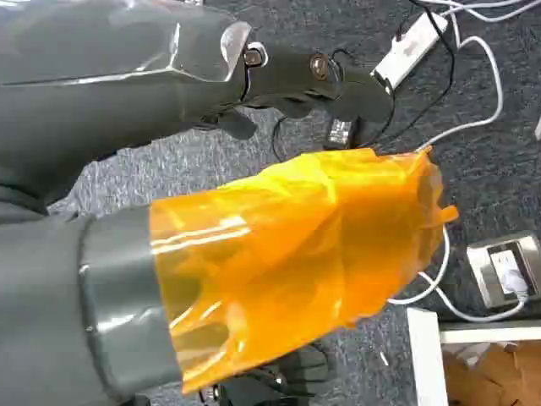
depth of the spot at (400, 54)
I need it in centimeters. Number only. 64
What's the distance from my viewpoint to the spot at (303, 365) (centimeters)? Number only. 56
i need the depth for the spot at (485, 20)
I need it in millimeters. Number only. 641
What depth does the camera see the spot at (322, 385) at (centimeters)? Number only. 56
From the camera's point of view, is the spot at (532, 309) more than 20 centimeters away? yes
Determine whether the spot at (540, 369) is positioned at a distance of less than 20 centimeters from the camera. no
